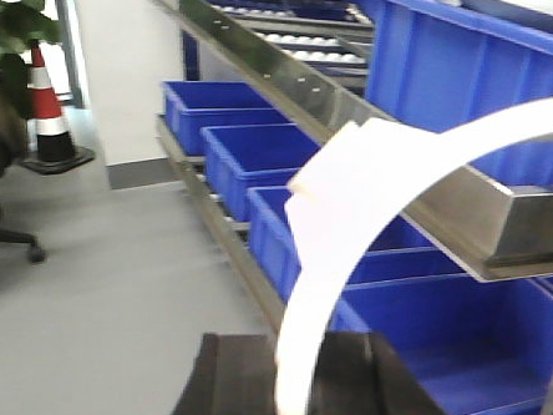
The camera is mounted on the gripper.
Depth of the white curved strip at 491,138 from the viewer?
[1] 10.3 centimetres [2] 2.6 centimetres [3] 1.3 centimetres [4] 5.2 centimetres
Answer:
1
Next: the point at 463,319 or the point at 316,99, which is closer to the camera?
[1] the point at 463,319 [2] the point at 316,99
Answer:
2
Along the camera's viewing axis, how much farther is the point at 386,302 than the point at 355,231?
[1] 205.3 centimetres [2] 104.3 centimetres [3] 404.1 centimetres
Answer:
2
